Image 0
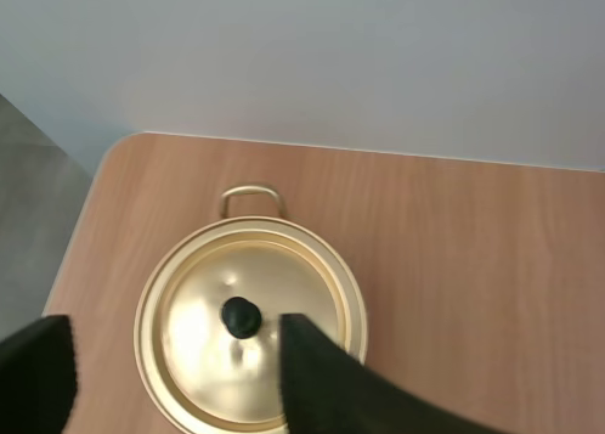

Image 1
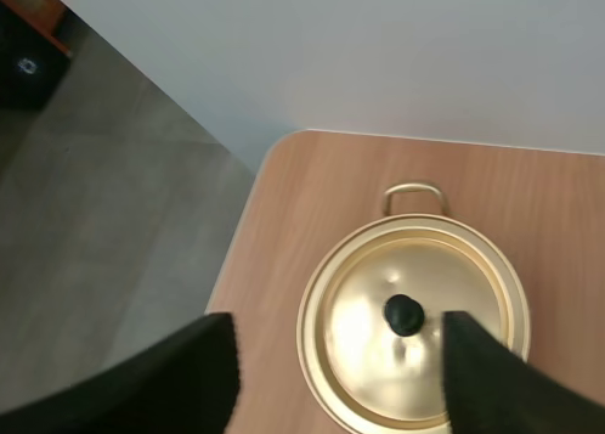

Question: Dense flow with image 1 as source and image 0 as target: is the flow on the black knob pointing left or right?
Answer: Left.

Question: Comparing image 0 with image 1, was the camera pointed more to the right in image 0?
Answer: Yes.

